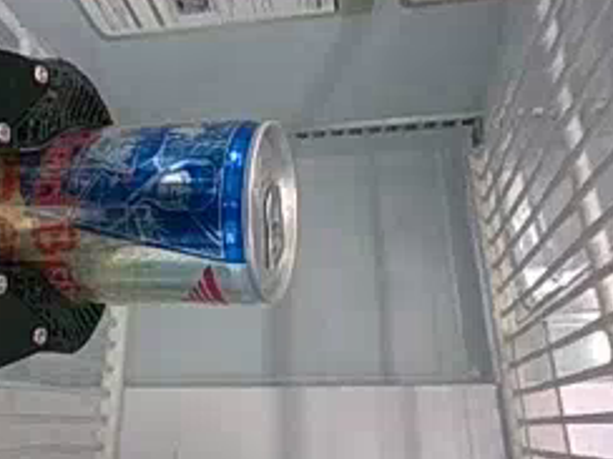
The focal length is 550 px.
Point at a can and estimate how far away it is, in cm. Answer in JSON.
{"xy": [146, 211], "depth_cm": 14.2}
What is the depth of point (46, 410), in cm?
35.7
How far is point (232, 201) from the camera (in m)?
0.137
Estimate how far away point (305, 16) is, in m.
0.315
